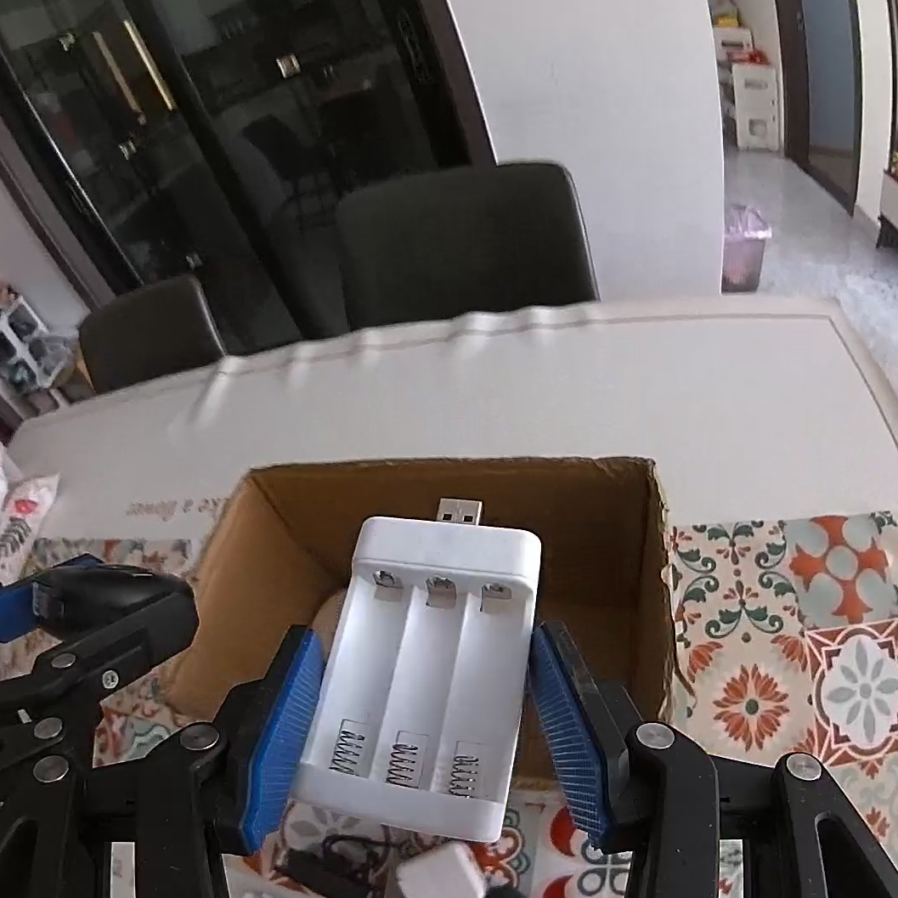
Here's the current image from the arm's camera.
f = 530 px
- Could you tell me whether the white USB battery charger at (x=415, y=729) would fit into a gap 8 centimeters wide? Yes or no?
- Yes
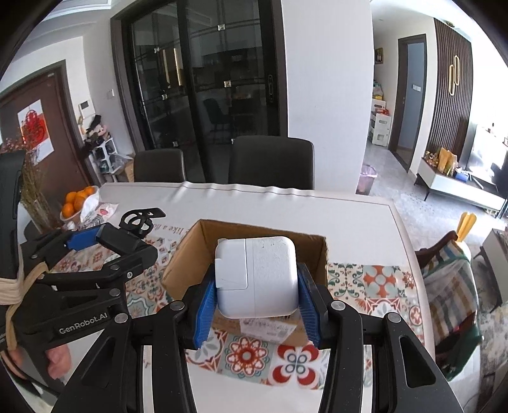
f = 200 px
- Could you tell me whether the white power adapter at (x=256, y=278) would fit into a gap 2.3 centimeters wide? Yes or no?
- No
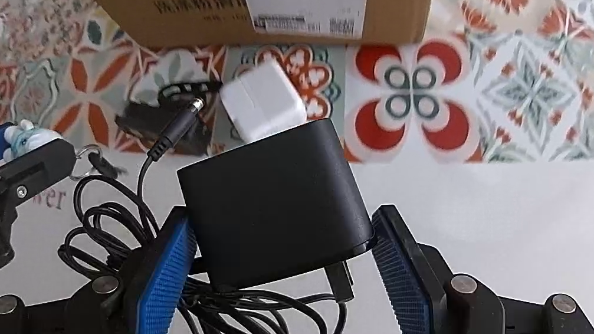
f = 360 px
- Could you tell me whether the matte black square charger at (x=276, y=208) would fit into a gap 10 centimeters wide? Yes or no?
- Yes
